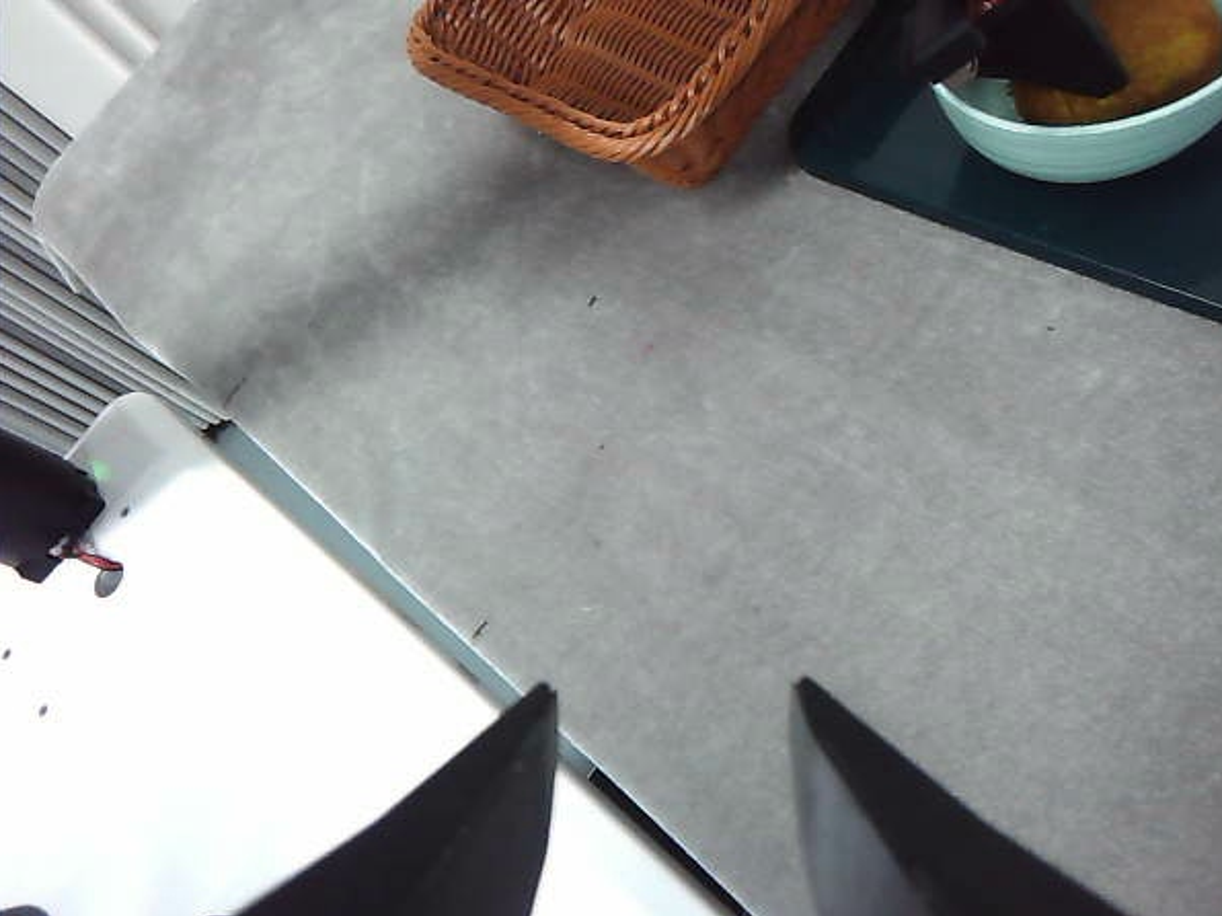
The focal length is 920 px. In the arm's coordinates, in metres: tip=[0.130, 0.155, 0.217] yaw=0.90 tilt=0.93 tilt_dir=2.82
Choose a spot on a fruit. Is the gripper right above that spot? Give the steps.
Fruit: pixel (1124, 48)
Where the gripper would land: (938, 862)
Offset right in the picture ~ 0.102 m
Offset up in the picture ~ 0.249 m
Picture right, in the arm's axes = (cos(yaw), sin(yaw)) = (cos(0.90), sin(0.90)) = (0.622, 0.783)
Picture up, in the arm's axes = (-sin(yaw), cos(yaw)) = (-0.783, 0.622)
Move = offset right * picture right + offset up * picture up = 0.102 * (0.622, 0.783) + 0.249 * (-0.783, 0.622) = (-0.132, 0.235) m
Target = tip + move = (0.130, 0.155) + (-0.132, 0.235) = (-0.002, 0.390) m
Length of the move = sqrt((-0.132)**2 + 0.235**2) = 0.270 m
Lined up (within 0.02 m)? 0.270 >= 0.02, so no
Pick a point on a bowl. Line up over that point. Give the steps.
Bowl: pixel (1103, 138)
Where the gripper would land: (938, 862)
Offset right in the picture ~ 0.088 m
Offset up in the picture ~ 0.208 m
Picture right, in the arm's axes = (cos(yaw), sin(yaw)) = (cos(0.90), sin(0.90)) = (0.622, 0.783)
Picture up, in the arm's axes = (-sin(yaw), cos(yaw)) = (-0.783, 0.622)
Move = offset right * picture right + offset up * picture up = 0.088 * (0.622, 0.783) + 0.208 * (-0.783, 0.622) = (-0.108, 0.198) m
Target = tip + move = (0.130, 0.155) + (-0.108, 0.198) = (0.022, 0.353) m
Length of the move = sqrt((-0.108)**2 + 0.198**2) = 0.226 m
Lined up before the move (within 0.02 m)? 0.226 >= 0.02, so no
